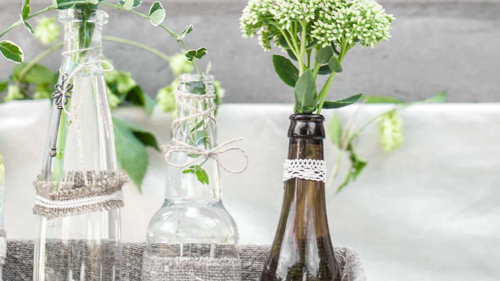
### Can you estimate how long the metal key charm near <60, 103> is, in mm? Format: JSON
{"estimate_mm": 59}

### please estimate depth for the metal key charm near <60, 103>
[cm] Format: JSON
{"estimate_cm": 55.8}

